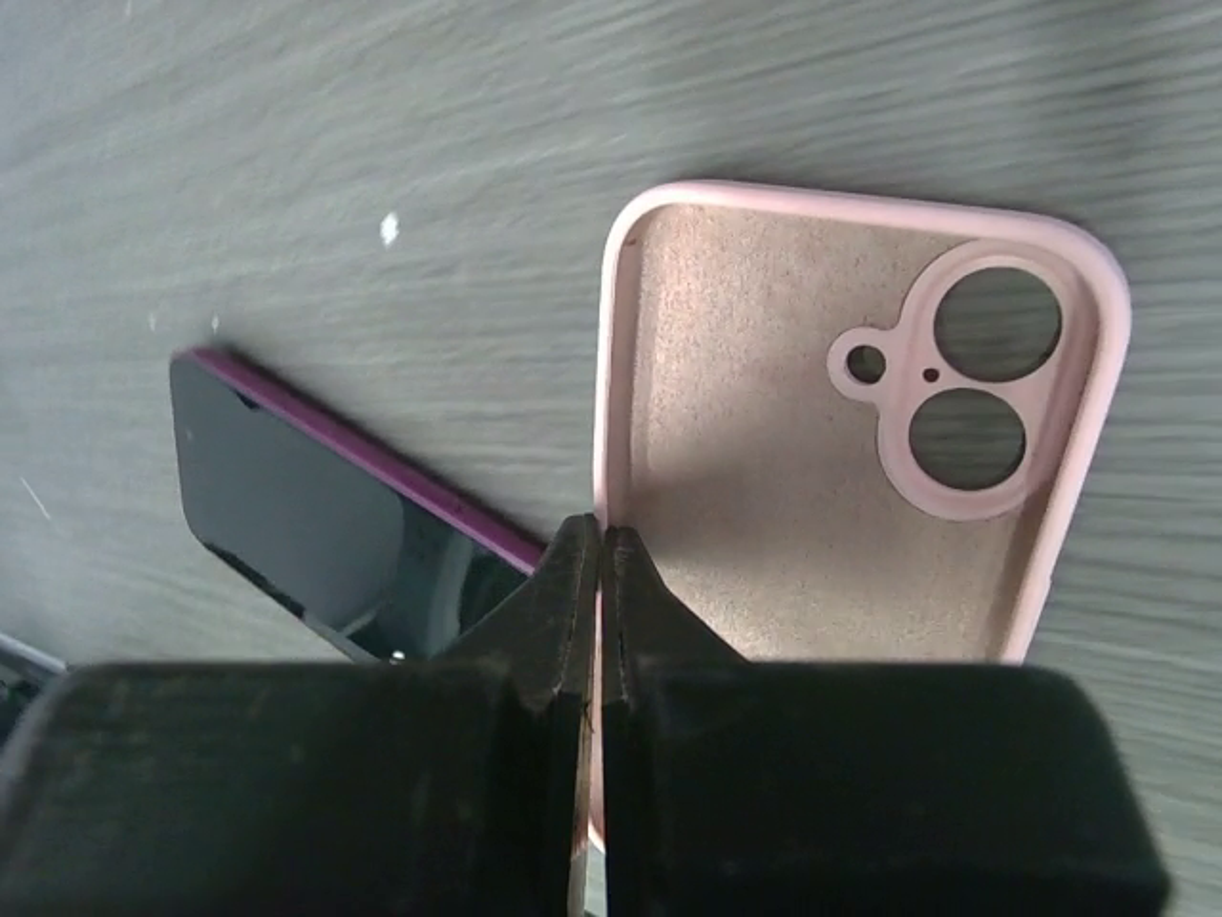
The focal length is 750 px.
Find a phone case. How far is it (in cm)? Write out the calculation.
Pixel: (760, 467)
Endpoints: (597, 405), (1091, 456)
Span in pixels = sqrt((1091 - 597)**2 + (456 - 405)**2) = 497 px
True span ~ 7.8 cm
Depth = focal length * true span / span in pixels = 750 * 7.8 / 497 = 11.8 cm
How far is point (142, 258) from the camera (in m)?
0.218
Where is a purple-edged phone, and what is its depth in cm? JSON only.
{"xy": [392, 564], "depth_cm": 18.9}
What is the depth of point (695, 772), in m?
0.031
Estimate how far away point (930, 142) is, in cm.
10.1
